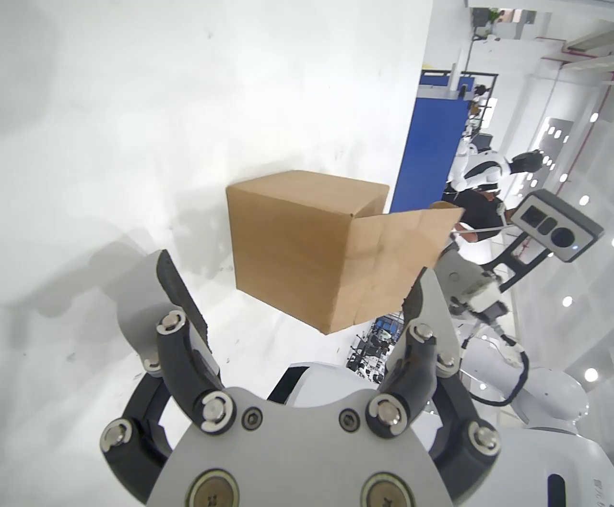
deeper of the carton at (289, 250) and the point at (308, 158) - the point at (308, 158)
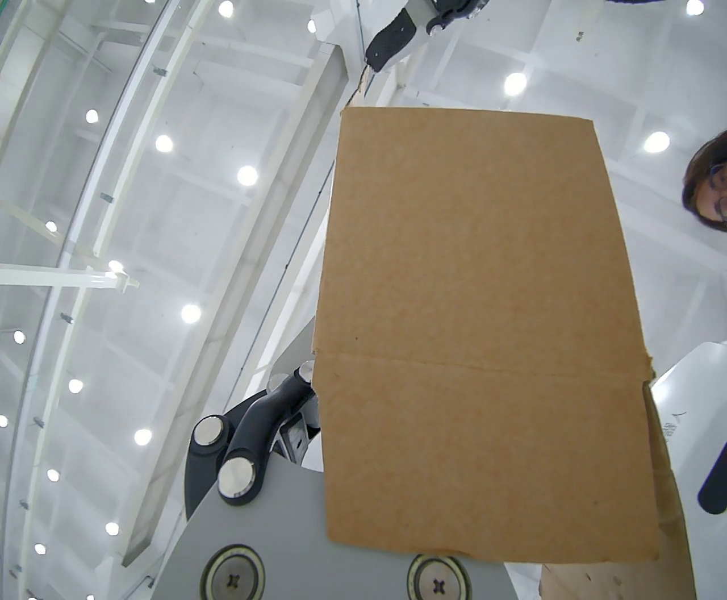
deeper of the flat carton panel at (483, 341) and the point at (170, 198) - the point at (170, 198)
